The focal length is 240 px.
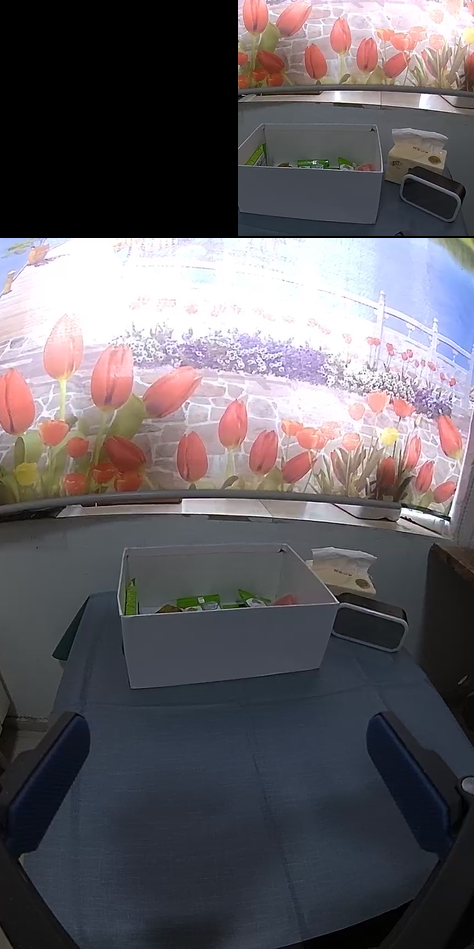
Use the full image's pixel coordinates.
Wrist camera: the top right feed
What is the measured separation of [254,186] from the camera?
15.79 inches

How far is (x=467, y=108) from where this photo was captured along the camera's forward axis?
2.390 ft

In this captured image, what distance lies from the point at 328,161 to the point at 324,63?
26.9 centimetres

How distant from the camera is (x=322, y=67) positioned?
664 mm

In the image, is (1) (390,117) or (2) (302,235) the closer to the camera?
(2) (302,235)

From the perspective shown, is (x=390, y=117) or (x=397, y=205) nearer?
(x=397, y=205)

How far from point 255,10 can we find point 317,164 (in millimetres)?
466

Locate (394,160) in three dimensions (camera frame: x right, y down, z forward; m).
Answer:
(0.089, 0.092, 0.537)

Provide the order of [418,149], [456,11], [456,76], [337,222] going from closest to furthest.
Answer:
1. [337,222]
2. [418,149]
3. [456,11]
4. [456,76]

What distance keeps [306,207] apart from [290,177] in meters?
0.072

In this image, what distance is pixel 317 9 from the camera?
602 millimetres

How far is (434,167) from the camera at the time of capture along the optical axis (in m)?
0.496

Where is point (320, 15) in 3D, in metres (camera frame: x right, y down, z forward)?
(-0.078, -0.279, 0.609)

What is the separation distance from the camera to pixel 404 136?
0.528 m

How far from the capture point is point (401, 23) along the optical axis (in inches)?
24.14

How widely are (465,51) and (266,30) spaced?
566mm

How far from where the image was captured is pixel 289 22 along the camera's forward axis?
2.016 feet
